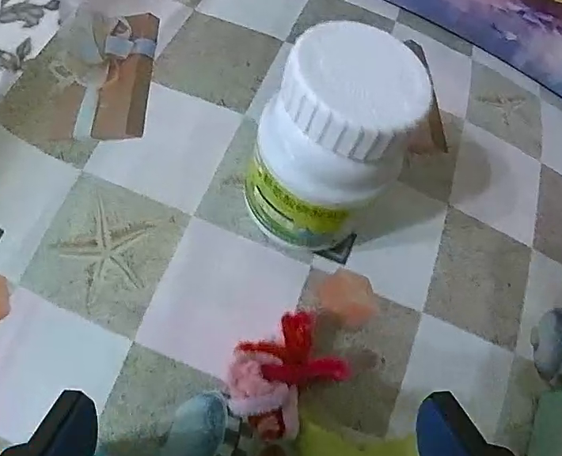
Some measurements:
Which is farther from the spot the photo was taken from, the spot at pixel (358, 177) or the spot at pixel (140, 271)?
spot at pixel (140, 271)
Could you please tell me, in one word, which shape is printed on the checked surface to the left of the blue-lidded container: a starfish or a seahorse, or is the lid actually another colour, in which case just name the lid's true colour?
White
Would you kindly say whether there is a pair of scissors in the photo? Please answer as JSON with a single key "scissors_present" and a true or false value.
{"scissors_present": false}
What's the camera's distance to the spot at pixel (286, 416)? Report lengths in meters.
0.18
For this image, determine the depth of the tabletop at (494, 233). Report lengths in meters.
0.27
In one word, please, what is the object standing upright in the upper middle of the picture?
Bottle
